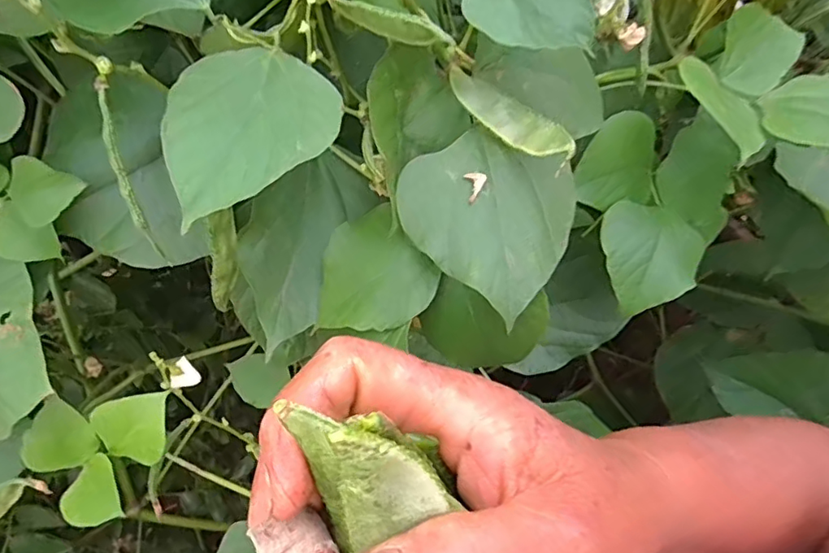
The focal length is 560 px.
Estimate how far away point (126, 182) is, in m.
0.20
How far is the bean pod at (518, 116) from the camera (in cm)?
22.9
